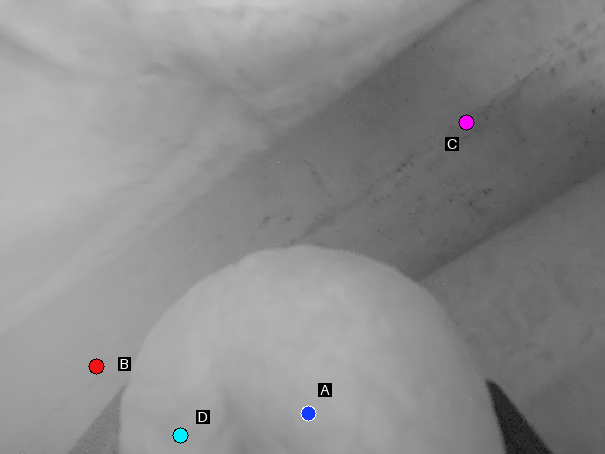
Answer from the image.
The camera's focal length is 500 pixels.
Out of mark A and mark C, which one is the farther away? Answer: Mark C.
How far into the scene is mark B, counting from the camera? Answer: 7.6 in.
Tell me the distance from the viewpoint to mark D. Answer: 3.1 in.
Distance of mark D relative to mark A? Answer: 0.8 in.
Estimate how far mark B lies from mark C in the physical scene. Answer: 6.0 in.
